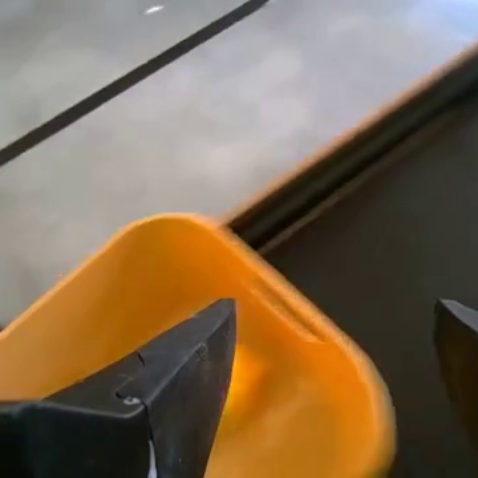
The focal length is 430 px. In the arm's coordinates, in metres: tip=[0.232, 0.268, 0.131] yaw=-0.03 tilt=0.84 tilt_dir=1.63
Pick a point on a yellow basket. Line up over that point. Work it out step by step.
Yellow basket: pixel (306, 425)
Spot straight below the gripper: (344, 371)
Error right in the picture ≈ -0.020 m
Error up in the picture ≈ -0.016 m
Picture right, in the arm's axes = (cos(yaw), sin(yaw)) = (cos(-0.03), sin(-0.03)) = (1.000, -0.030)
Picture up, in the arm's axes = (-sin(yaw), cos(yaw)) = (0.030, 1.000)
Move = error right × picture right + error up × picture up = -0.020 × (1.000, -0.030) + (-0.016) × (0.030, 1.000) = (-0.020, -0.015) m
Goal = tip + move = (0.232, 0.268) + (-0.020, -0.015) = (0.212, 0.253) m
Distance to move = √((-0.020)² + (-0.015)²) = 0.025 m
Already lined up (within 0.02 m)? 0.025 ≥ 0.02, so no
